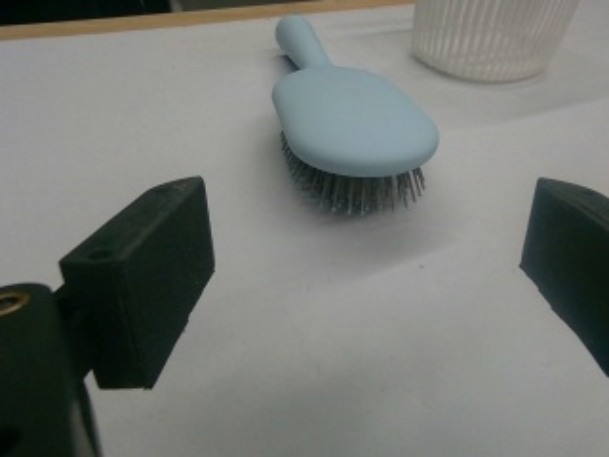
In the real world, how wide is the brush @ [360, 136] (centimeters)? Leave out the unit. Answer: 9.4
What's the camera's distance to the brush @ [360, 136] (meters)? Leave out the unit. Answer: 0.174
